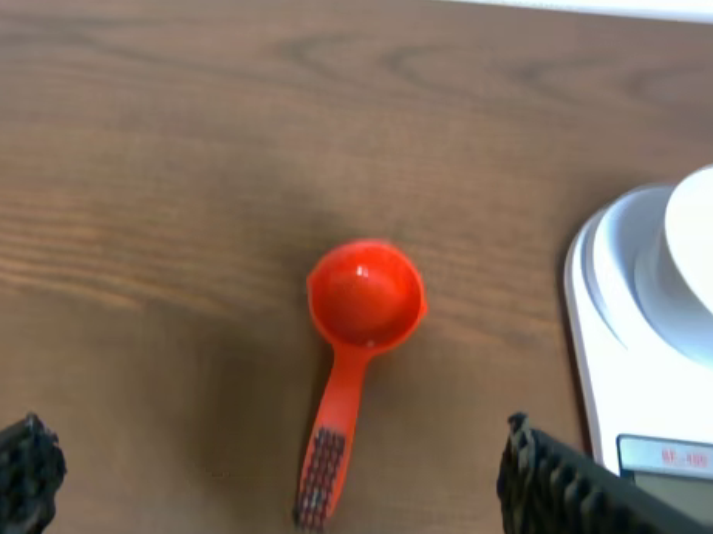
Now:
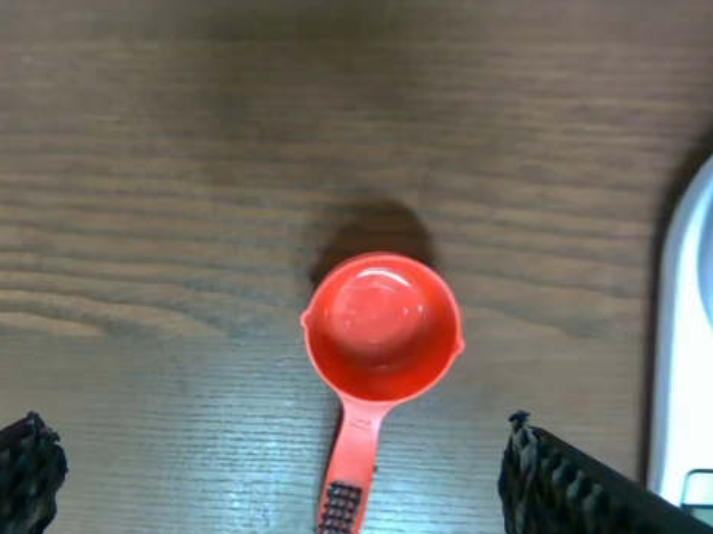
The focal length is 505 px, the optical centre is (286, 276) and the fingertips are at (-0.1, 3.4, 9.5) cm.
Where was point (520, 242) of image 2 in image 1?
[464, 276]
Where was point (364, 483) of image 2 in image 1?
[348, 429]
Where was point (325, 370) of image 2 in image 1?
[322, 322]
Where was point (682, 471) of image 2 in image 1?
[613, 437]
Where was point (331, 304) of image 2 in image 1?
[328, 274]
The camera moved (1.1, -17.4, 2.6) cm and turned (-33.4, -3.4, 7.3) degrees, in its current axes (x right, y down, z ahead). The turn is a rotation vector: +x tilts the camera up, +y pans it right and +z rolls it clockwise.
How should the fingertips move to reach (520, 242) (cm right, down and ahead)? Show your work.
In image 1: (464, 276)
Lens distortion: small
Without the rotation = (464, 276) rotated by (33.4, 3.4, -7.3) degrees = (519, -95)
Parallax in y = -95 - 242 = -337 px
Pixels from centre = -95 - 276 = -371 px
Depth = (focal length * move down - pixels from centre * move ahead) / parallax = (505 * (-17.4) - (-371) * 2.6) / (-337) = (-8787 - (-964.6)) / (-337) = -7822.4 / (-337) = 23.2 cm
Right of the camera ≈ 10.9 cm
Down from the camera ≈ -1.6 cm
From the fingertips = (right, down, depth) - fingertips = (10.9, -1.6, 23.2) - (-0.1, 3.4, 9.5) = (11.0, -5.0, 13.7) cm
Is that point where the fingertips would close? no
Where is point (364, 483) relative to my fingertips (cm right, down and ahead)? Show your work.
In image 1: (348, 429)
Lens distortion: small
Without the rotation = (348, 429) rotated by (33.4, 3.4, -7.3) degrees = (380, 115)
Parallax in y = 115 - 483 = -368 px
Pixels from centre = 115 - 276 = -161 px
Depth = (focal length * move down - pixels from centre * move ahead) / parallax = (505 * (-17.4) - (-161) * 2.6) / (-368) = (-8787 - (-418.6)) / (-368) = -8368.4 / (-368) = 22.7 cm
Right of the camera = (x - centre x) * depth / focal length = (364 - 286) * 22.7 / 505 = 3.5 cm
Down from the camera = (y - centre y) * depth / focal length = (483 - 276) * 22.7 / 505 = 9.3 cm
From the fingertips = (right, down, depth) - fingertips = (3.5, 9.3, 22.7) - (-0.1, 3.4, 9.5) = (3.6, 5.9, 13.2) cm
Is that point where the fingertips would close? no
